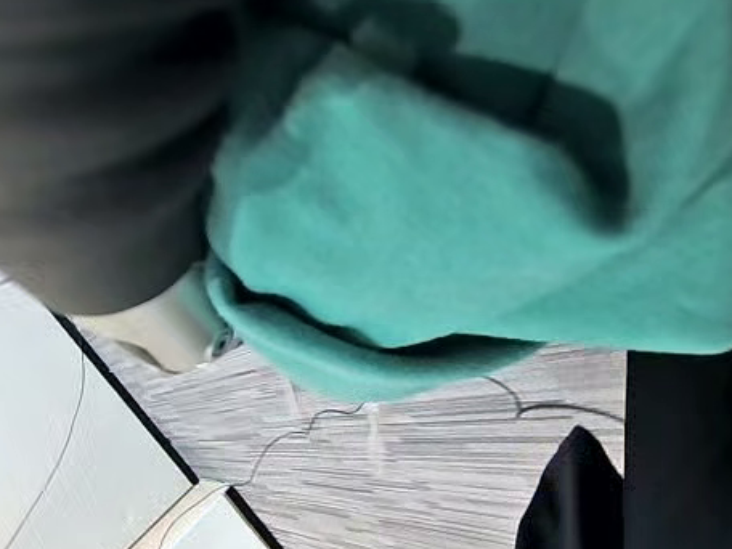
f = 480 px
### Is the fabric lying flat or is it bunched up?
The fabric is bunched up, with folds in it.

### What's the camera's distance to the teal cloth seen at [482, 174] (centimetres)?
8.1

### camera to the spot at [358, 16] distance pls
Report lengths in centimetres.
8.1

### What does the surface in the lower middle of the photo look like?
It is a pale grey surface with a streaky, wood-like pattern.

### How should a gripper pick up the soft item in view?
Pinch a fold and lift gently.

### What is the distance between the camera and the spot at [373, 292] (centimetres)?
9.7

